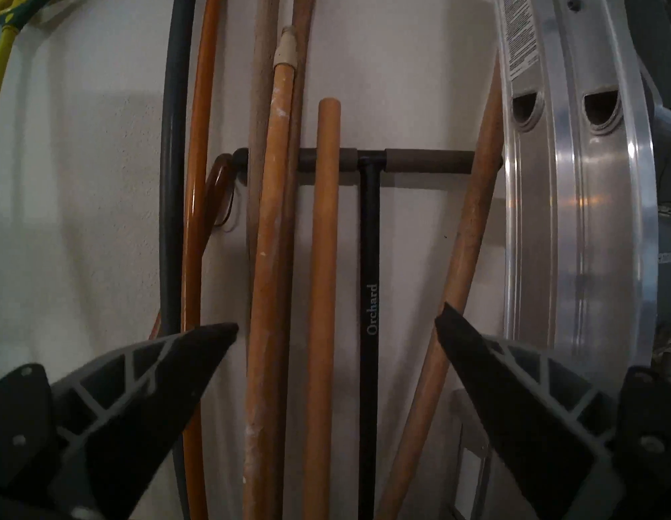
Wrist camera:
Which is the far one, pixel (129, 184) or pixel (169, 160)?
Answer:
Pixel (129, 184)
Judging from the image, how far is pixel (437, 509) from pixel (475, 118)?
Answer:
28.9 in
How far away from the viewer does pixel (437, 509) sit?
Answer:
23.3 in
